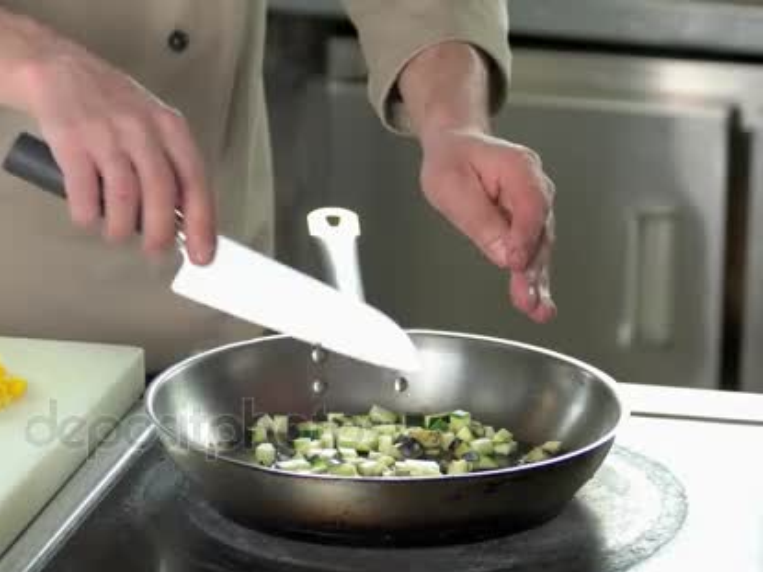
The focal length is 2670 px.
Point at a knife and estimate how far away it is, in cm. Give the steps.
Position in the image: (256, 284)
Edge pixels: (6, 159), (418, 365)
Span in pixels = √((418 - 6)² + (365 - 159)²) = 461 px
Actual span ≈ 27.5 cm
Distance = focal length · actual span / span in pixels = 2670 · 27.5 / 461 = 159.3 cm
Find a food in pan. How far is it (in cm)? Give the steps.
Position in the image: (390, 446)
Edge pixels: (250, 438), (559, 449)
Span in pixels = √((559 - 250)² + (449 - 438)²) = 309 px
Actual span ≈ 18.2 cm
Distance = focal length · actual span / span in pixels = 2670 · 18.2 / 309 = 157.3 cm
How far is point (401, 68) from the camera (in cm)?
178.9
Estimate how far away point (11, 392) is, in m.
1.659
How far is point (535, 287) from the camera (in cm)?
162.2
